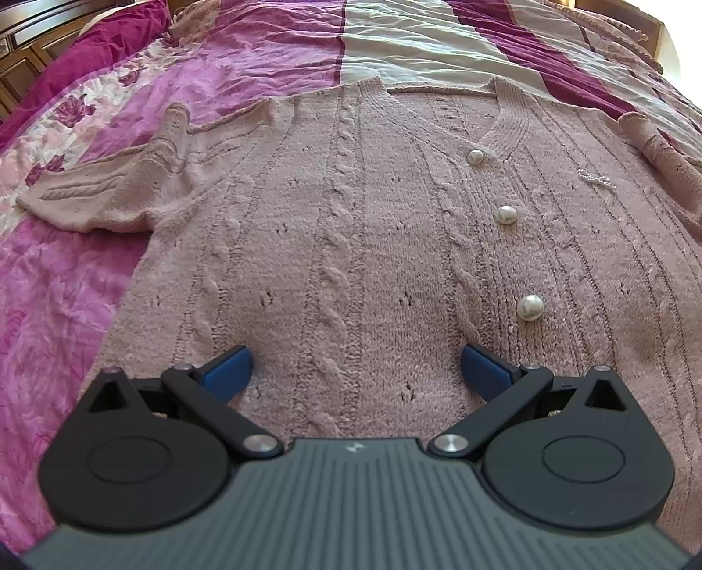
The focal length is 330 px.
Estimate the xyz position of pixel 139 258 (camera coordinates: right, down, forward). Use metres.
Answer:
(-0.150, -0.008, 0.190)

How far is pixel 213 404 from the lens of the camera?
2.81 inches

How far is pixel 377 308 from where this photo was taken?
0.152 metres

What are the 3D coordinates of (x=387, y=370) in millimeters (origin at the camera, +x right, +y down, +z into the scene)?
(13, 42, 132)

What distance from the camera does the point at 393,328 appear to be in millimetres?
145

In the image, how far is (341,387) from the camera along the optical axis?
0.420 feet

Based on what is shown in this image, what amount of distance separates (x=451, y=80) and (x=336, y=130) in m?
0.198

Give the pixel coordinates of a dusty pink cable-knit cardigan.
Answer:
(351, 228)

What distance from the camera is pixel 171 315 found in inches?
6.12

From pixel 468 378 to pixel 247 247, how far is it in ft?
0.450

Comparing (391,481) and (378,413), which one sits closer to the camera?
(391,481)

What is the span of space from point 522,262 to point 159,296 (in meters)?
0.204

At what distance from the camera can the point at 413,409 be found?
120mm

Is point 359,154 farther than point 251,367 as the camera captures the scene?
Yes

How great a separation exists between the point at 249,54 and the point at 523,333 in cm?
64.1

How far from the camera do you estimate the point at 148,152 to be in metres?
0.220

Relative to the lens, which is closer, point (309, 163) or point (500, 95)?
point (309, 163)

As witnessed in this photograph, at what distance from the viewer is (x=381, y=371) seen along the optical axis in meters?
0.132
